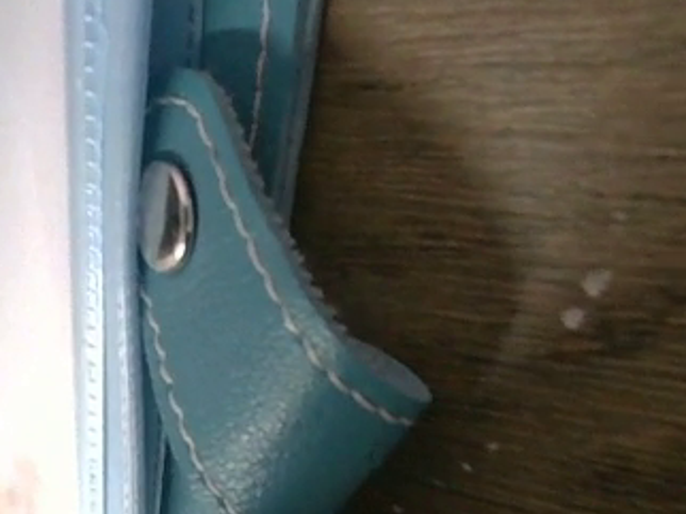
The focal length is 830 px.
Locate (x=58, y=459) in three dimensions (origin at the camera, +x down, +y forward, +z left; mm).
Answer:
(22, 88, 31)

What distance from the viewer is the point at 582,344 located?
66mm

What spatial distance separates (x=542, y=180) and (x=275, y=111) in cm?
2.2

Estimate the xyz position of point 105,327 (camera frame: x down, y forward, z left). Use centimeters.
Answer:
(0.7, 7.6, 2.2)

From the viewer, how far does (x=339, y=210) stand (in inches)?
2.86

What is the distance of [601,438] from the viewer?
67mm

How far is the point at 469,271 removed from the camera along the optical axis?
0.224 feet

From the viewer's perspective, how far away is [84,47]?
0.226ft

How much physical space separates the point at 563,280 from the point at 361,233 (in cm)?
1.7

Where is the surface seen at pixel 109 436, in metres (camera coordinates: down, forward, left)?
(0.018, 0.081, 0.024)

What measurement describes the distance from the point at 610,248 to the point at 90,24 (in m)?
0.044

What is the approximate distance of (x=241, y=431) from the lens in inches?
2.66

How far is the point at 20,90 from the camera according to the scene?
7.5 centimetres

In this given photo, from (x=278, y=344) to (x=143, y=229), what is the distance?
17 millimetres

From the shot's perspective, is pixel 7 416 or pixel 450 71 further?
pixel 7 416

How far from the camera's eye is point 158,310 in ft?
0.235

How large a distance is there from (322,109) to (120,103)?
0.67 inches

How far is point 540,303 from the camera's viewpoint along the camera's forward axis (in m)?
0.066
